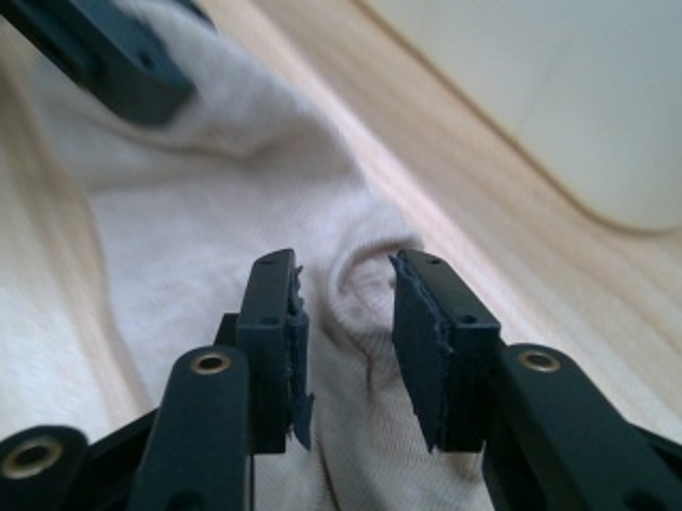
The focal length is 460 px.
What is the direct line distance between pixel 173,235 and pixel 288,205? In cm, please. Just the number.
3.1
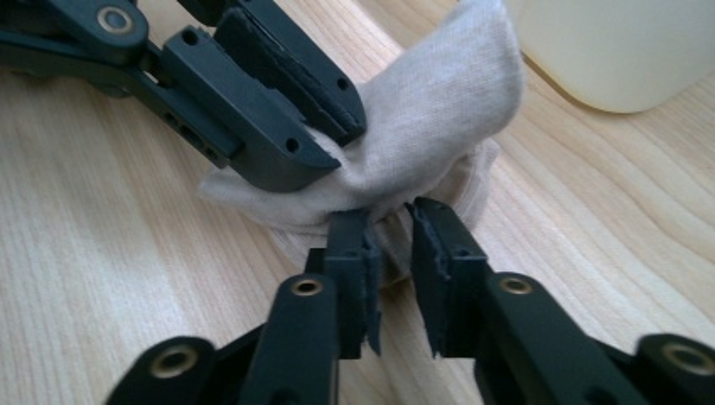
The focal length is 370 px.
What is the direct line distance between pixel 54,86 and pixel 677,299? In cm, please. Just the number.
23.0
